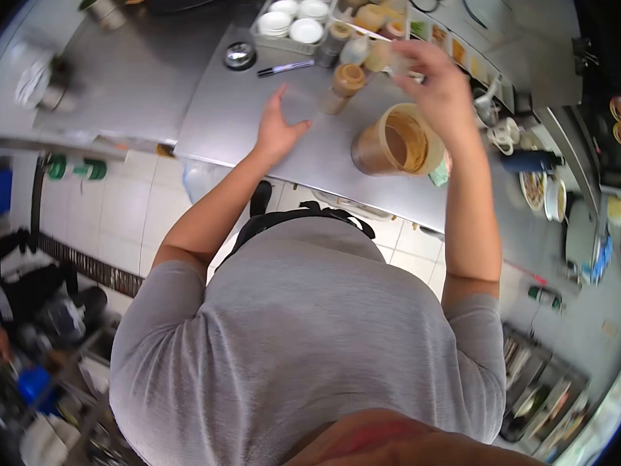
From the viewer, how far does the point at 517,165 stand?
0.582m

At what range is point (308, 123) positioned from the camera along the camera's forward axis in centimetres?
39.3

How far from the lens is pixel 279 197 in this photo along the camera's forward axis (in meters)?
1.357

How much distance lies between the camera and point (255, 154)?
365mm

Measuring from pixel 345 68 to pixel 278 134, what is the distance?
16.6 centimetres

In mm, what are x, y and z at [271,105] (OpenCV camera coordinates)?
(-65, -219, 362)

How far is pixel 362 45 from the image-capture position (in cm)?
35.5

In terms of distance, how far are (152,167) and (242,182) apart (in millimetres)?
1239

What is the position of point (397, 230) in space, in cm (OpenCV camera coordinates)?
(58.1, -2.1, 153.0)

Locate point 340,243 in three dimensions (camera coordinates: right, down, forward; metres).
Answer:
(0.043, 0.015, 0.338)

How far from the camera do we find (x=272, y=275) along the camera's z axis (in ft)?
0.636

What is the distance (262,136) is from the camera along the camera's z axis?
1.215 feet

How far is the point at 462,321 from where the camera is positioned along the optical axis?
0.235m

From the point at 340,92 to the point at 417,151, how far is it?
203 millimetres

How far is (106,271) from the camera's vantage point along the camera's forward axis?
4.021 feet
